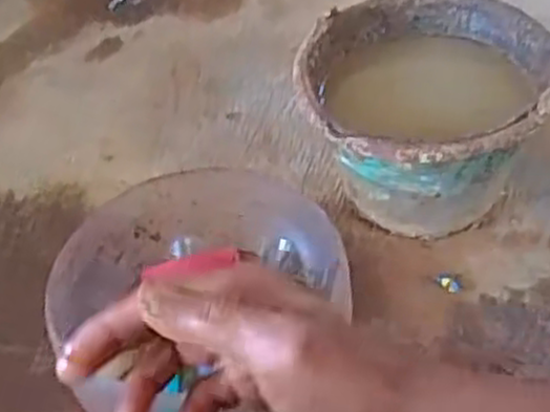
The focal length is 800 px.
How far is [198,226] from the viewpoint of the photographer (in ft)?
2.534

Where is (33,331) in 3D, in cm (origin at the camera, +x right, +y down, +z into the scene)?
(-23.0, 11.9, 77.1)

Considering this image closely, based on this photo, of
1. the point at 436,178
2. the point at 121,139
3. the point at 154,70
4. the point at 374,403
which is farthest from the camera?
the point at 154,70

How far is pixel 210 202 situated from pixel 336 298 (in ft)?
0.548

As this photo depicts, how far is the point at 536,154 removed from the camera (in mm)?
868

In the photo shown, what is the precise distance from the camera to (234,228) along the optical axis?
0.770m

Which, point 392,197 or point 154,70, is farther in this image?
point 154,70

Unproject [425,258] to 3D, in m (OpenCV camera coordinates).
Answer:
(0.150, 0.052, 0.791)

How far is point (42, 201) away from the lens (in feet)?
2.971

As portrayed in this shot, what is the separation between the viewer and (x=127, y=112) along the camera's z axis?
986mm

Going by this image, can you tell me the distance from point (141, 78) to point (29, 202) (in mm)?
232

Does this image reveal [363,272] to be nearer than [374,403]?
No

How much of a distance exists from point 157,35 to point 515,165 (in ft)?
1.723

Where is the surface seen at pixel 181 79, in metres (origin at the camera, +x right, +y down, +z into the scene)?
(-0.122, -0.165, 1.036)

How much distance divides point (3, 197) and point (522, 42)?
60.2cm

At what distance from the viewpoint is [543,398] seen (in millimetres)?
351

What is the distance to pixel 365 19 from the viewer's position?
2.722 ft

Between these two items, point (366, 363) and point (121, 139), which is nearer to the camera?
point (366, 363)

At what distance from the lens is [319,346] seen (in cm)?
32.1

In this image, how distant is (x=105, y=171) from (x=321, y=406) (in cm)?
64.8

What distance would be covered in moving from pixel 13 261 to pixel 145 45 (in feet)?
1.227

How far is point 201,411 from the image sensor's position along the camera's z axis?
0.392 metres

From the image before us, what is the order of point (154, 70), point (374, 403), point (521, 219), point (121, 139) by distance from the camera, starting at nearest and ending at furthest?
1. point (374, 403)
2. point (521, 219)
3. point (121, 139)
4. point (154, 70)
